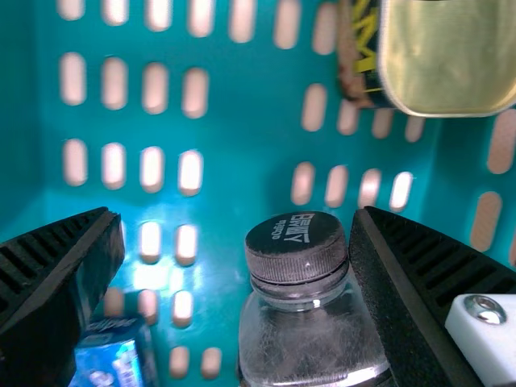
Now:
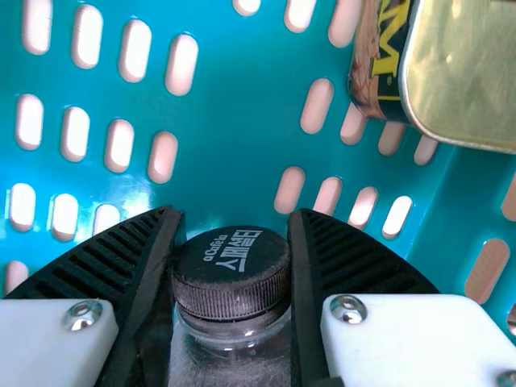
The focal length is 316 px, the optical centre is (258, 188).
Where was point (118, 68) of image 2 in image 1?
[141, 105]
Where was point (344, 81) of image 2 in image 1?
[334, 83]
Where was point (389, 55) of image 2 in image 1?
[367, 55]
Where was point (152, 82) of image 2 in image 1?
[172, 111]
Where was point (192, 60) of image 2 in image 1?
[202, 87]
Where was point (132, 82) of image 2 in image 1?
[155, 114]
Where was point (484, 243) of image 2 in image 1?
[479, 197]
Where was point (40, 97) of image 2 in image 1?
[84, 139]
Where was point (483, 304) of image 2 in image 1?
[488, 250]
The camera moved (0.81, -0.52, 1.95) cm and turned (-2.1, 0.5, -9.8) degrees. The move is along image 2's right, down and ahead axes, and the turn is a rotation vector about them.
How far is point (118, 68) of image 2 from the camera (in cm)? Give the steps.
In image 1: (141, 105)
Lens distortion: small
With the camera's turn undone = (141, 105) rotated by (2.1, -0.5, 9.8) degrees = (154, 73)
Disparity in x = 154 - 118 = 36 px
Pixels from centre = 154 - 258 = -104 px
Depth = (focal length * move right - pixels from centre * move ahead) / disparity = (316 * 0.81 - (-104) * 1.95) / 36 = (255.96 - (-202.8)) / 36 = 458.76 / 36 = 12.7 cm
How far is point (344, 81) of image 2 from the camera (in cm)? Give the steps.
In image 1: (334, 83)
Lens distortion: small
With the camera's turn undone = (334, 83) rotated by (2.1, -0.5, 9.8) degrees = (350, 85)
Disparity in x = 350 - 344 = 6 px, too small to triangulate
Depth by eye ≈ 12.8 cm
